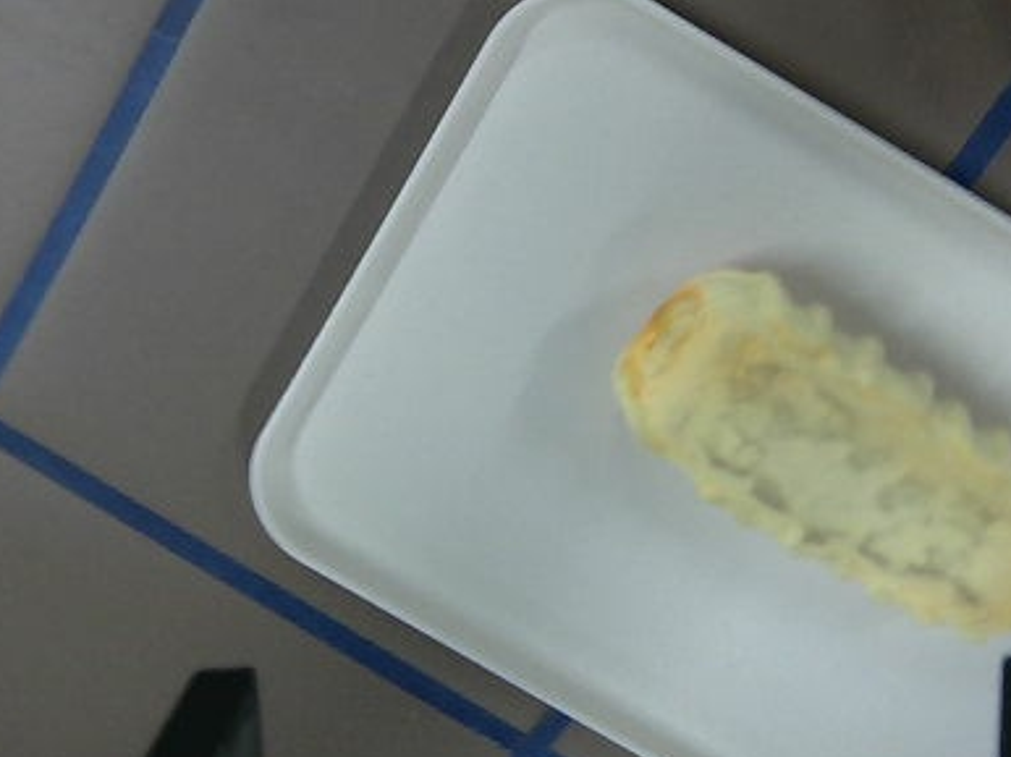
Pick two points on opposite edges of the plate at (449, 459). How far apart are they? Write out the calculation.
Real size ~ 22.5 cm
Opposite edges: (624, 741), (957, 187)
Size in the image = sqrt((957 - 624)**2 + (741 - 187)**2) = 646 px
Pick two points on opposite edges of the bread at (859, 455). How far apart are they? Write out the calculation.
Real size ~ 6.4 cm
Opposite edges: (798, 551), (912, 376)
Size in the image = sqrt((912 - 798)**2 + (551 - 376)**2) = 209 px
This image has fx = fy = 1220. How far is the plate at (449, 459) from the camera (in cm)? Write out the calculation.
Distance = focal length * real size / size in the image = 1220 * 22.5 / 646 = 42.5 cm
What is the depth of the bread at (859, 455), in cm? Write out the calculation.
Distance = focal length * real size / size in the image = 1220 * 6.4 / 209 = 37.4 cm
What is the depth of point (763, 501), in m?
0.369
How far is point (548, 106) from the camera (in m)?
0.386
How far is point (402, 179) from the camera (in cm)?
39.7
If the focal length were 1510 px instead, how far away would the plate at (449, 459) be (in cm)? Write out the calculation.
Distance = focal length * real size / size in the image = 1510 * 22.5 / 646 = 52.6 cm
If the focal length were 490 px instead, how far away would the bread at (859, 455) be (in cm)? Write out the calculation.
Distance = focal length * real size / size in the image = 490 * 6.4 / 209 = 15.0 cm
